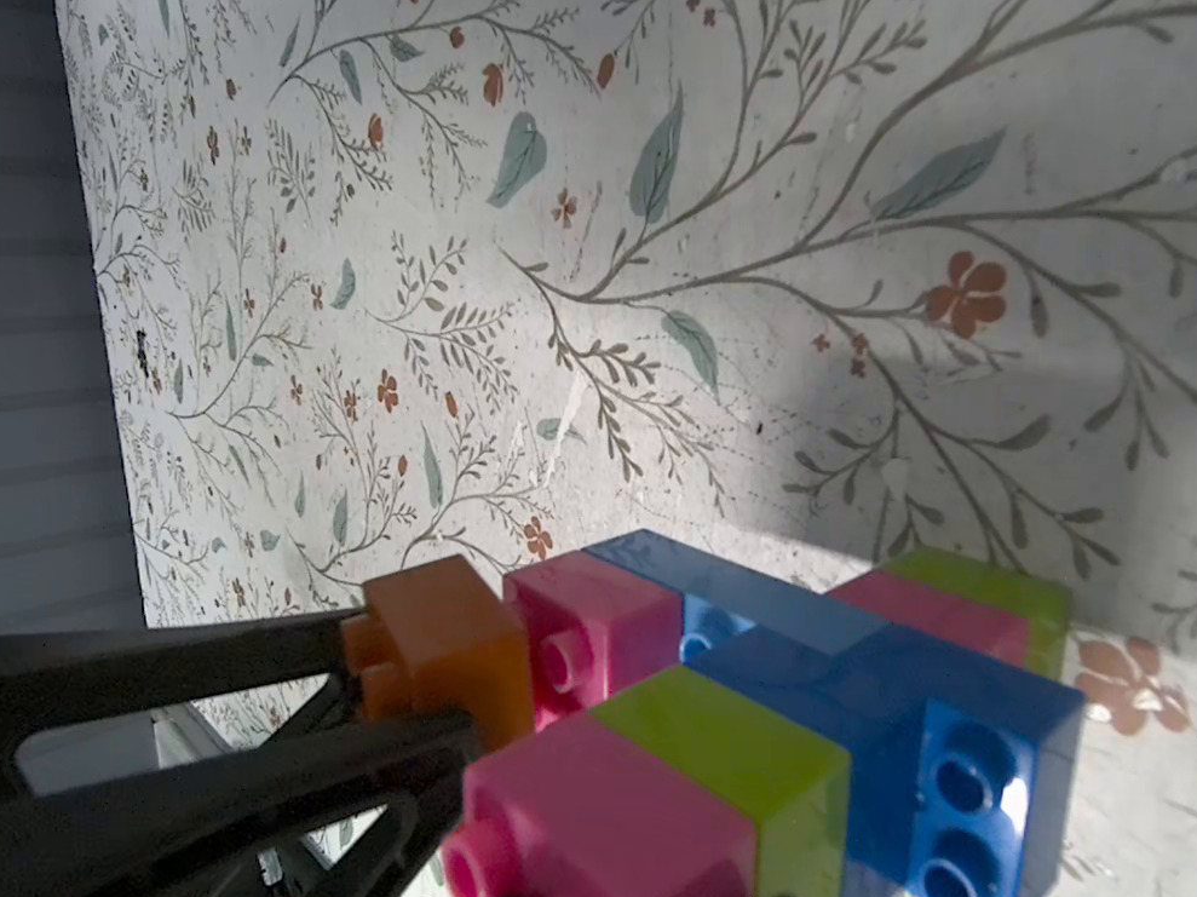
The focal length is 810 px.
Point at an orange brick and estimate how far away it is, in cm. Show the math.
Location: (437, 647)
Endpoints: (361, 683), (525, 639)
Size in pixels = sqrt((525 - 361)^2 + (683 - 639)^2) = 170 px
Actual size: about 2.6 cm
Depth = focal length * actual size / size in pixels = 810 * 2.6 / 170 = 12.4 cm
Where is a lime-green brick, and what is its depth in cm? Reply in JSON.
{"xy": [776, 772], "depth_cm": 10.1}
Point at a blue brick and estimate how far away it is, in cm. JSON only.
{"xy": [735, 601], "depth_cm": 14.6}
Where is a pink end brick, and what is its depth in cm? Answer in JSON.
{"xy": [928, 610], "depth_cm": 14.7}
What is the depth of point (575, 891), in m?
0.086
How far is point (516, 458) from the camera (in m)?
0.279
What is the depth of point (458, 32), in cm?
26.4
